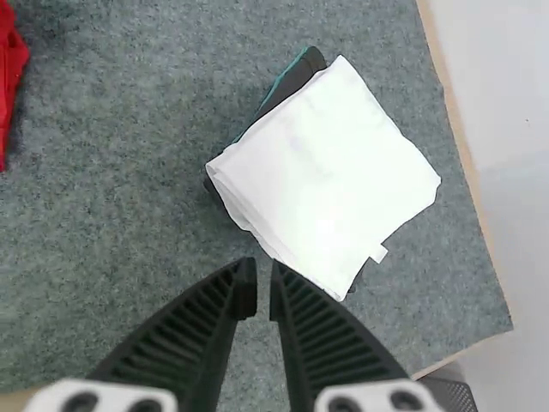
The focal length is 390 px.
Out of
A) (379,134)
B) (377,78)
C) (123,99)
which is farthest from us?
(377,78)

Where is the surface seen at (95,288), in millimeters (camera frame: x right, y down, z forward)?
(-126, 55, 261)

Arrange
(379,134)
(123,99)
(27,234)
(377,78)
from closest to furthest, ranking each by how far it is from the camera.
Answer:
(27,234) < (123,99) < (379,134) < (377,78)

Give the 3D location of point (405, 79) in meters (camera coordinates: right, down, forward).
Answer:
(0.144, -0.150, 0.457)

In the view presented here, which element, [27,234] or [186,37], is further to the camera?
[186,37]

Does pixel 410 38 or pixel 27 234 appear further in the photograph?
pixel 410 38

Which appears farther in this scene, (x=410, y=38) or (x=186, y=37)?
(x=410, y=38)

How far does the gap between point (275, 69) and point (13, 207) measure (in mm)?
245

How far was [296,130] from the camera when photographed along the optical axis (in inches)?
11.93

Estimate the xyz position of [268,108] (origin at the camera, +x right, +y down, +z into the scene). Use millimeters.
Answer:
(-12, -80, 315)

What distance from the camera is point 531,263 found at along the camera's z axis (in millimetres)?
458

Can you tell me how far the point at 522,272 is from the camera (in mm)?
469

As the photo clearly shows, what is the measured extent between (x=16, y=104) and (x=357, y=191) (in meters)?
0.255

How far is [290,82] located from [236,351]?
223 millimetres

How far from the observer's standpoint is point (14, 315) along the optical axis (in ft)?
0.788

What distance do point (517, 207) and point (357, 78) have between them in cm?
27.1

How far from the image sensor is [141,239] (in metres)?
0.283

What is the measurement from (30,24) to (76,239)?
16.0cm

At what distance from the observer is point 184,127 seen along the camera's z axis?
0.318 meters

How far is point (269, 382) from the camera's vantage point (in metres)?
0.301

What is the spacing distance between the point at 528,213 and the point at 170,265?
0.404m

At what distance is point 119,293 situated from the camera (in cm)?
26.6

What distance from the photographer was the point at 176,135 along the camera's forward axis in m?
0.313
